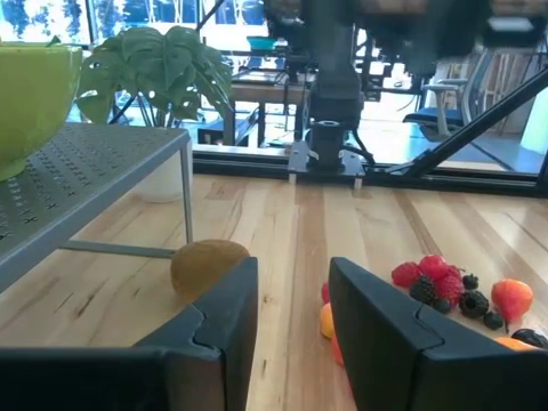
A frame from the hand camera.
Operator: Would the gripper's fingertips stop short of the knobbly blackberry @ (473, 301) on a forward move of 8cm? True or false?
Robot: True
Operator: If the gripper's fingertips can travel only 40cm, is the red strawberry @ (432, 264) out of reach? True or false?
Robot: False
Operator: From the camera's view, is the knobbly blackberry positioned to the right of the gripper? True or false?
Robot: True
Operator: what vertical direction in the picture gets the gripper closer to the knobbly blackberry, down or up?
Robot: Down
